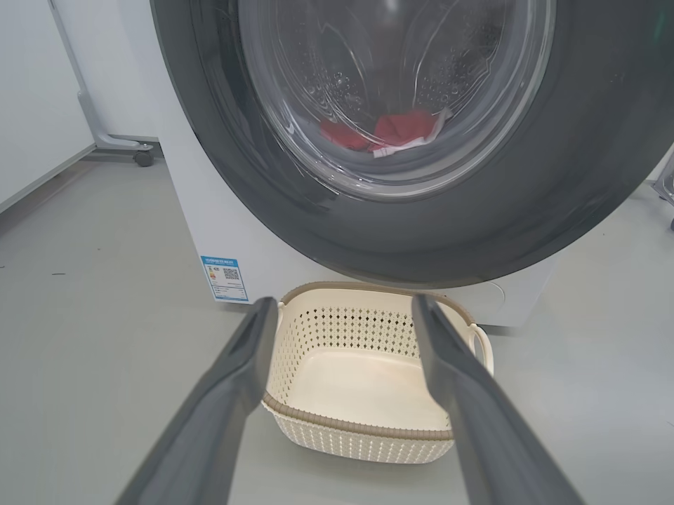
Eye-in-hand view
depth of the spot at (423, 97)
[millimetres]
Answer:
454
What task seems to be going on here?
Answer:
Doing laundry.
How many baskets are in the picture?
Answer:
There is one basket.
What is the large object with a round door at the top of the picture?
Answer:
It is a front-loading washing machine.
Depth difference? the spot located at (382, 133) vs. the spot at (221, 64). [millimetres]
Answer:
79
